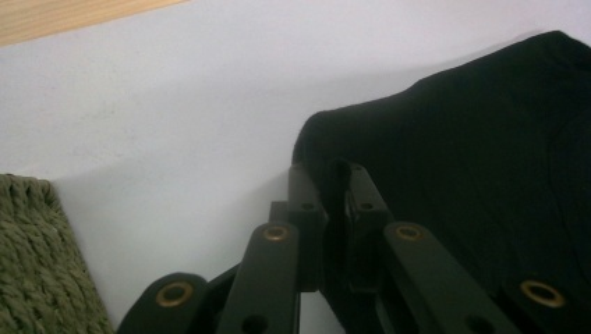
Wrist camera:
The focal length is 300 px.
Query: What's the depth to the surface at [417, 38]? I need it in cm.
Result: ~25.1 cm
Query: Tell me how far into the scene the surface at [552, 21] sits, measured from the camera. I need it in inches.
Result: ~11.9 in
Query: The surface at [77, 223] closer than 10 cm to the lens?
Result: Nope
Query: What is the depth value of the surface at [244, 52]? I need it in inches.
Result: ~8.2 in
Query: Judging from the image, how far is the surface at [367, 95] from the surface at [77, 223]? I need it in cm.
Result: ~20.4 cm
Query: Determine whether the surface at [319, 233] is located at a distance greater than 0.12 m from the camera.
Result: Nope
